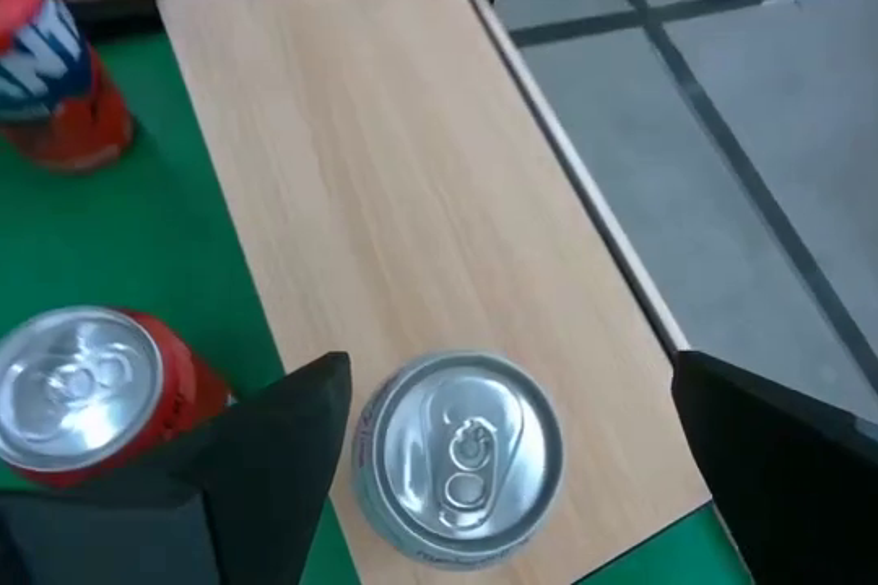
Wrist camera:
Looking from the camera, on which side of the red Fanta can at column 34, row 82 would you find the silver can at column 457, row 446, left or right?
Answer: right
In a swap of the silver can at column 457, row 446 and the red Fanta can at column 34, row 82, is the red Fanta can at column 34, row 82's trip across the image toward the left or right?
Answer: right
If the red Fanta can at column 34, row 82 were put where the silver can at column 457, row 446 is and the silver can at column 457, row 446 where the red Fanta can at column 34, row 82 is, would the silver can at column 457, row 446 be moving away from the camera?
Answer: yes
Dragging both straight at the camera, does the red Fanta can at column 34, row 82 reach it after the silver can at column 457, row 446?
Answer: yes
